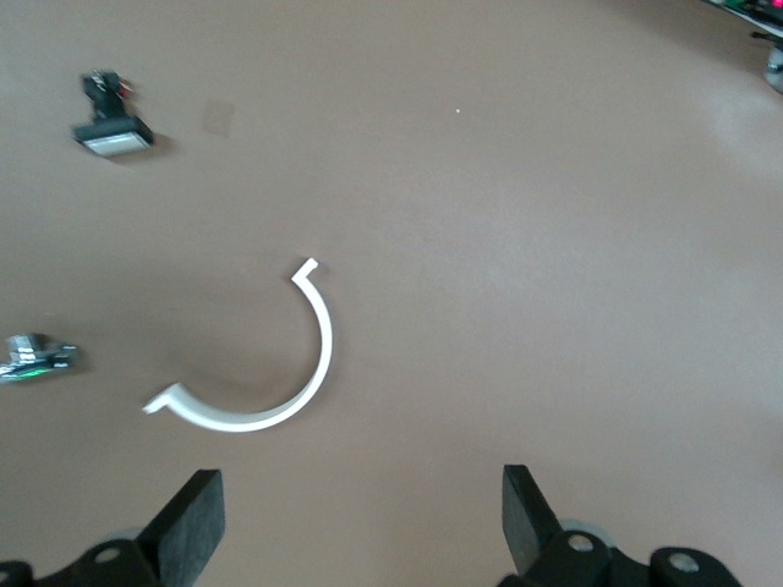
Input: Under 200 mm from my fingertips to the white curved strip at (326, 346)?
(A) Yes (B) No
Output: (B)
